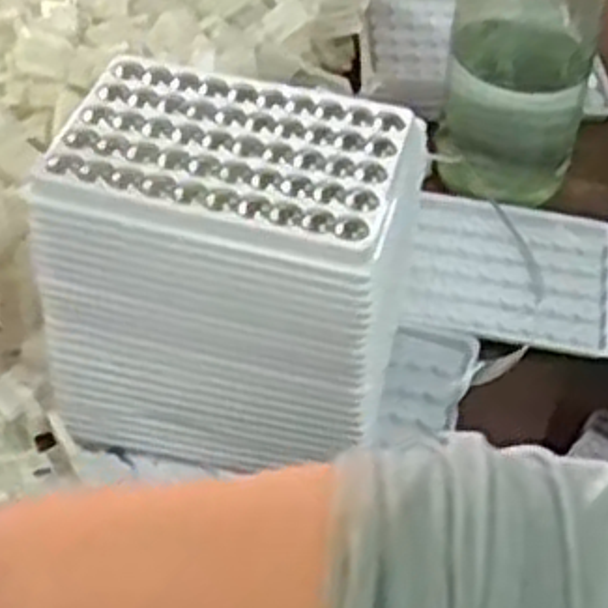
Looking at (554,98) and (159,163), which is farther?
(554,98)

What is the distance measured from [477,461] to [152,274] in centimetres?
15.6

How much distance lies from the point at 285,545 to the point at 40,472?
0.20 meters

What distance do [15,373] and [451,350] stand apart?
193mm

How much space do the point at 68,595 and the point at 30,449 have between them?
0.20 meters

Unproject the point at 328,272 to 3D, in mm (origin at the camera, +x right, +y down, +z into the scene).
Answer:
(9, -11, 417)

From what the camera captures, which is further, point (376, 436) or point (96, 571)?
point (376, 436)

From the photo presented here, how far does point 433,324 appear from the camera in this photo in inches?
22.06

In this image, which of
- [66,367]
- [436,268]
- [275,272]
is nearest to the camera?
[275,272]

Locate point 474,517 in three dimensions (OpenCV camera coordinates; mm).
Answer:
(46, 58, 325)

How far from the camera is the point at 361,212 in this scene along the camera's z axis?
1.392 feet

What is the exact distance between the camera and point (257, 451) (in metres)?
0.49

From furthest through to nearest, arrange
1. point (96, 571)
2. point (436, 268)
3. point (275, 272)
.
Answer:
1. point (436, 268)
2. point (275, 272)
3. point (96, 571)

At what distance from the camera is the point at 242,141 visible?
45.0cm

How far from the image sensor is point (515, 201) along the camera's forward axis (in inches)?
25.34

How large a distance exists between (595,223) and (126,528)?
14.35 inches

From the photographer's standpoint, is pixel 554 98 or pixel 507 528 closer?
pixel 507 528

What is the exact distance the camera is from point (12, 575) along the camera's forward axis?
306 mm

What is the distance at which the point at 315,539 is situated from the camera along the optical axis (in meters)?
0.33

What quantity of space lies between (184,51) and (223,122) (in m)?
0.19

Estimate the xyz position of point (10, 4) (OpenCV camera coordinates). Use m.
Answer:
(-0.154, -0.158, 0.640)

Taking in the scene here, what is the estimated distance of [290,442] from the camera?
48.3cm

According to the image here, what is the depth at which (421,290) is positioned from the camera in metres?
0.57
